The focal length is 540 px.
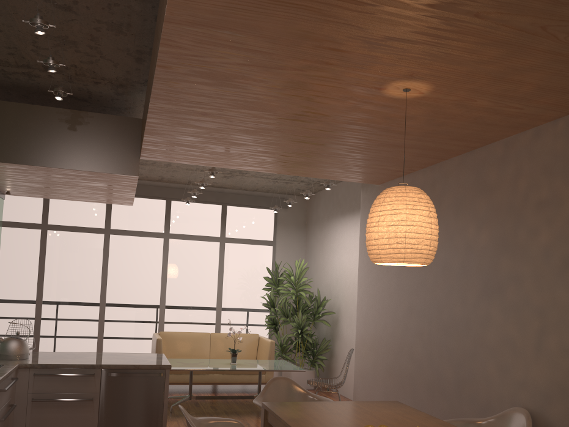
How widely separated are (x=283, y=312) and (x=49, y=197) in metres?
3.91

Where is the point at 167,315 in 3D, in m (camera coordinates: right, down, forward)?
(-2.10, 1.81, 9.47)

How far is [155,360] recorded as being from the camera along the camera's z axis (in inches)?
186

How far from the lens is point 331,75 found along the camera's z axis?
310 cm

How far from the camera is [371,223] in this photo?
10.1ft

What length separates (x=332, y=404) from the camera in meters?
3.64

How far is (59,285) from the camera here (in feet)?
29.5

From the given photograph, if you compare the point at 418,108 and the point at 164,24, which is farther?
the point at 418,108

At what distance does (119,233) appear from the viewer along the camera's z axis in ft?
30.8

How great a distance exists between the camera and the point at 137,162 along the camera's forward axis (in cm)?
531

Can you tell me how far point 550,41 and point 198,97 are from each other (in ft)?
6.62

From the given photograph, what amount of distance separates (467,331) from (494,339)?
32 cm

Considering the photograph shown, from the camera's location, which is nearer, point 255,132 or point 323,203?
point 255,132

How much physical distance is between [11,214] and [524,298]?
26.6 feet

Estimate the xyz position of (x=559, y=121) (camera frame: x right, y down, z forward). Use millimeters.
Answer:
(1803, -598, 3644)

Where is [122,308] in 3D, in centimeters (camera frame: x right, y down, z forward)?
(-283, 165, 926)

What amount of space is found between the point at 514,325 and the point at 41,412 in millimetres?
3670

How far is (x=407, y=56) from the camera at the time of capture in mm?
2828

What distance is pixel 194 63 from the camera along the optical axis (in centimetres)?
303

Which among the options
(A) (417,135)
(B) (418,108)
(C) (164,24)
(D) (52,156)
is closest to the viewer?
(C) (164,24)

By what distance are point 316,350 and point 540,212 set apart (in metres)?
5.36

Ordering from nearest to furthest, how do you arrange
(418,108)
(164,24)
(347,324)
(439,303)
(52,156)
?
(164,24)
(418,108)
(439,303)
(52,156)
(347,324)

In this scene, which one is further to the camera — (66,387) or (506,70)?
(66,387)
